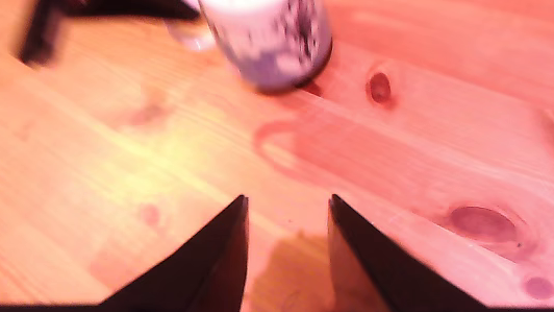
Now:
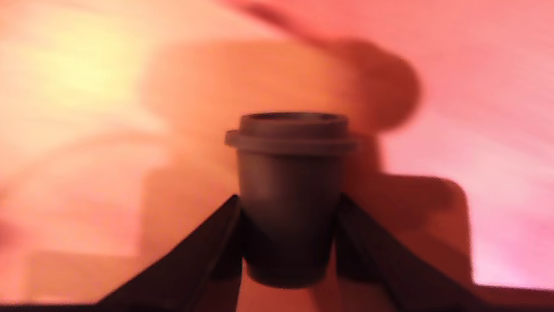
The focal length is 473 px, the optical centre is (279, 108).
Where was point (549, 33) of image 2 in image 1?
[392, 14]
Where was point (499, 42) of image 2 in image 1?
[374, 19]
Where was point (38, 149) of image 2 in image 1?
[183, 79]
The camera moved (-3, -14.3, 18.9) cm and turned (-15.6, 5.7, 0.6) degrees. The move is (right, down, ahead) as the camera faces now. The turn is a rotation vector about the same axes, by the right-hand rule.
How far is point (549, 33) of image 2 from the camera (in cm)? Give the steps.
Same point in image 1: (392, 14)
Lens distortion: small
With the camera's turn undone = (392, 14) rotated by (15.6, -5.7, -0.6) degrees = (350, -129)
Disparity in x = 350 - 549 = -199 px
Pixels from centre = 350 - 279 = 71 px
Depth = (focal length * move right - pixels from centre * move ahead) / disparity = (473 * (-3) - 71 * 18.9) / (-199) = (-1419 - 1341.9) / (-199) = -2760.9 / (-199) = 13.9 cm
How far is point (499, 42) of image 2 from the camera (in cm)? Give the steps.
Same point in image 1: (374, 19)
Lens distortion: small
With the camera's turn undone = (374, 19) rotated by (15.6, -5.7, -0.6) degrees = (330, -124)
Disparity in x = 330 - 499 = -169 px
Pixels from centre = 330 - 279 = 51 px
Depth = (focal length * move right - pixels from centre * move ahead) / disparity = (473 * (-3) - 51 * 18.9) / (-169) = (-1419 - 963.9) / (-169) = -2382.9 / (-169) = 14.1 cm
